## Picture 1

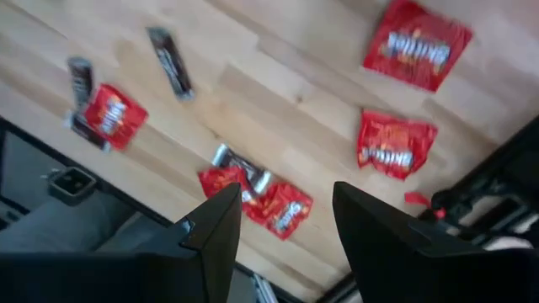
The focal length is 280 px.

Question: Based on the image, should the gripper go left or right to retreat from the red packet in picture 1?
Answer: left

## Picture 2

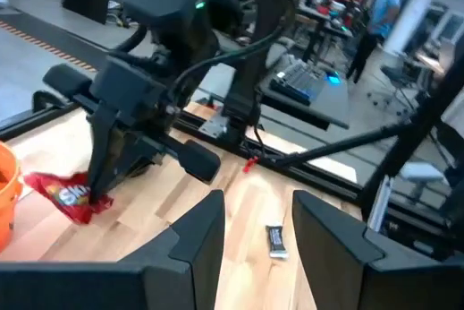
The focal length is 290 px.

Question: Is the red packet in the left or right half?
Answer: left

